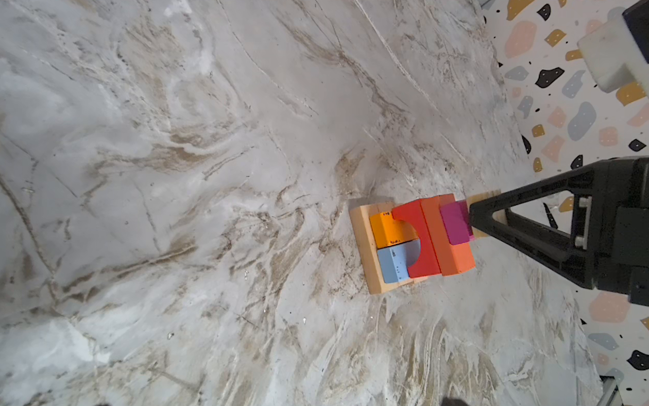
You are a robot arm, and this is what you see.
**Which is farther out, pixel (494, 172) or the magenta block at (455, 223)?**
pixel (494, 172)

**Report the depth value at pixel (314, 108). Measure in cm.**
34 centimeters

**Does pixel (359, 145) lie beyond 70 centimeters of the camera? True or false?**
false

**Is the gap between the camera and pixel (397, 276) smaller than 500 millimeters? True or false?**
true

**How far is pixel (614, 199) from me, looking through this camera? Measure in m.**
0.20 meters

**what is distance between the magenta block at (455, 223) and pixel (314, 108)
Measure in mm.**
159 millimeters

